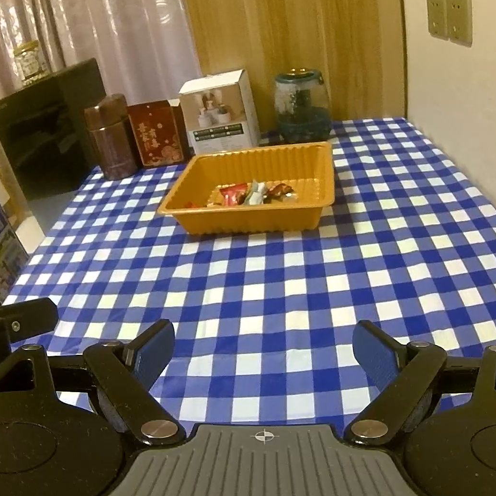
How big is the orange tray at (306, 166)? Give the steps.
Real span ≈ 27.8 cm
Opposite edges: (164, 197), (333, 184)
Apparent span = √((333 − 164)² + (197 − 184)²) = 169 px
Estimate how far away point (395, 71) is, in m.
0.80
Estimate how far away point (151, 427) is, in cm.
5.7
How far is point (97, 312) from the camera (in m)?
0.48
